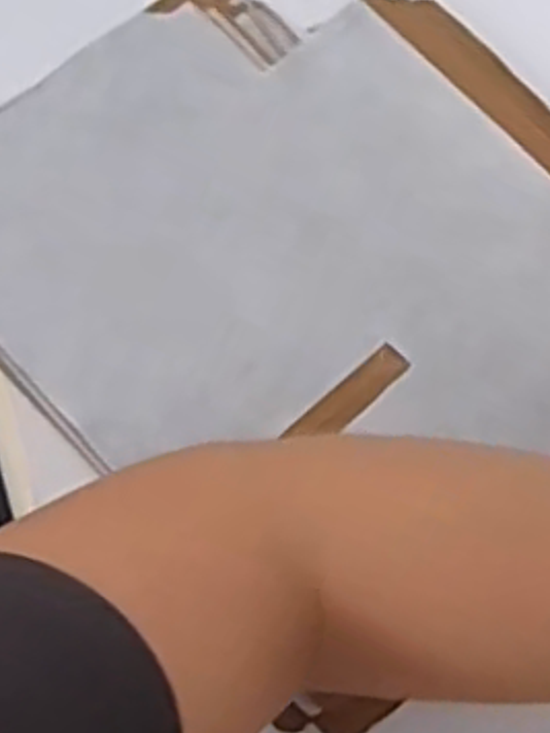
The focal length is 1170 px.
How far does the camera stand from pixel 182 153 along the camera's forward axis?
1.431ft

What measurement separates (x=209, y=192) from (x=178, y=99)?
0.041 meters

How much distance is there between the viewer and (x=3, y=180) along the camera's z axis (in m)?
0.433

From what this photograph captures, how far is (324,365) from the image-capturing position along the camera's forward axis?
40.0 centimetres

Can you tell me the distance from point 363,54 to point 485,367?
0.436ft

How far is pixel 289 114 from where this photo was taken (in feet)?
1.446

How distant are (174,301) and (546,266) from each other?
0.131 metres

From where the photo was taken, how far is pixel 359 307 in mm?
404

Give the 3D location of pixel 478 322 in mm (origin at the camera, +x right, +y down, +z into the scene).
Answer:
(70, -15, 400)

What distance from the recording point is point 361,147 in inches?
16.92

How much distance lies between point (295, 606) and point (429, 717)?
0.125 meters

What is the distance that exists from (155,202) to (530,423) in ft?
0.510

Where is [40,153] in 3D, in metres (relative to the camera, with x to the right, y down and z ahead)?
(-0.084, -0.076, 0.436)

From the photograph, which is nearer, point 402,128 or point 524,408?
point 524,408

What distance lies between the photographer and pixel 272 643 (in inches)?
10.35

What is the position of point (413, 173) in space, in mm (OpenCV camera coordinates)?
(50, -69, 422)

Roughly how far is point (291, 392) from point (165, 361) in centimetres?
4.6

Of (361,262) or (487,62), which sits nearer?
(361,262)

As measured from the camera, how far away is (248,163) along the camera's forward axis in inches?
17.03

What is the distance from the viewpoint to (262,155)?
43.3 centimetres
